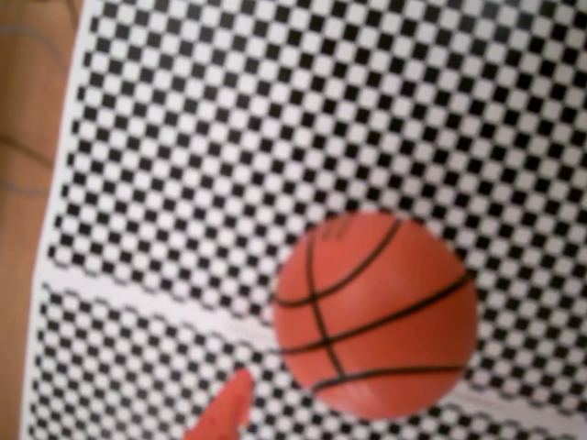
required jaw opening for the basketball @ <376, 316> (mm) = 53
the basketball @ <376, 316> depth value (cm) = 7
